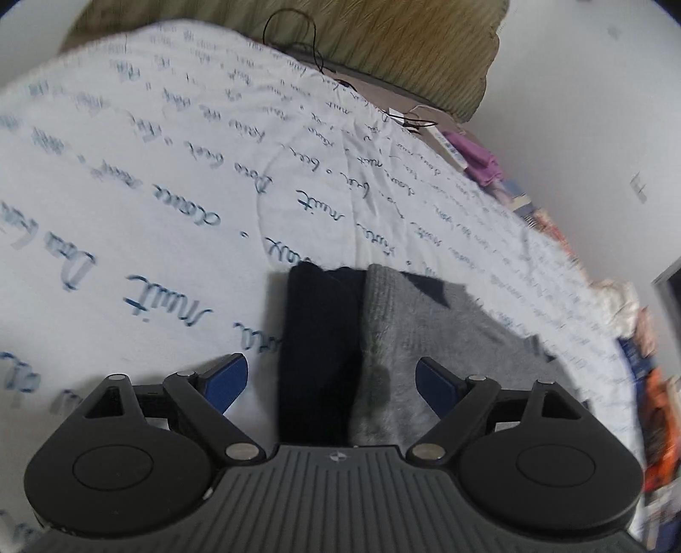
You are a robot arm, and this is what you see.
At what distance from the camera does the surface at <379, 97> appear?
Around 83.3 centimeters

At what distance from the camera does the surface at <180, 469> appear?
Around 5.2 centimeters

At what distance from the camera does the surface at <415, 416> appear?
Around 16.6 centimeters

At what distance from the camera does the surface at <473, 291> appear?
Around 33.1 centimeters

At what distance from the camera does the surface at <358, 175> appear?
Around 32.6 centimeters

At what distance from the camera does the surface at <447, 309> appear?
Around 26.3 centimeters

